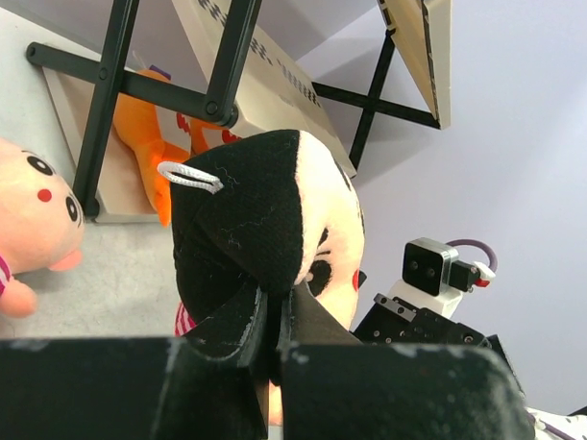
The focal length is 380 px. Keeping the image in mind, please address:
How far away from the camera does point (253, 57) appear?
507mm

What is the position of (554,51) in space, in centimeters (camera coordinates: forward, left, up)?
(69.1, -48.2, 31.1)

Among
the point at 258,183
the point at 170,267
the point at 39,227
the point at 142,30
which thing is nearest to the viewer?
the point at 258,183

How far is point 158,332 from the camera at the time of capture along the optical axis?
17.91 inches

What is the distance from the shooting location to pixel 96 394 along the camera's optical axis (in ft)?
0.10

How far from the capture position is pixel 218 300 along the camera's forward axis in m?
0.13

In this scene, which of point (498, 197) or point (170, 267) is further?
point (498, 197)

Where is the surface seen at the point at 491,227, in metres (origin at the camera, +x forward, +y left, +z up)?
(0.728, -0.385, -0.014)

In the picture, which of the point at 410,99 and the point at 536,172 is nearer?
the point at 536,172

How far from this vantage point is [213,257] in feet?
0.42

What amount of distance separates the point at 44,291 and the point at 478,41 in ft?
2.73

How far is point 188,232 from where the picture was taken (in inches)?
5.00

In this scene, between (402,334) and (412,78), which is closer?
(402,334)

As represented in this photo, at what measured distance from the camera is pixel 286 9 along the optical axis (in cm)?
73.6

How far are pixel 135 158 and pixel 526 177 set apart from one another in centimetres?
68.4

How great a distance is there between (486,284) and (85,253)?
41.0cm

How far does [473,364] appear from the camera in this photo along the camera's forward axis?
0.104 ft

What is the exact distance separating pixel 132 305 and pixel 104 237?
0.290 feet

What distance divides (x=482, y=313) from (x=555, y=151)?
333 millimetres

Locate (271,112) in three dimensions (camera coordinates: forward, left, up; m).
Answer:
(0.458, 0.027, 0.129)

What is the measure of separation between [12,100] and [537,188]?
2.704ft

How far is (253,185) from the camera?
0.12 m

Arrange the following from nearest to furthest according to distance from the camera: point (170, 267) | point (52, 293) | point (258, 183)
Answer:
point (258, 183)
point (52, 293)
point (170, 267)
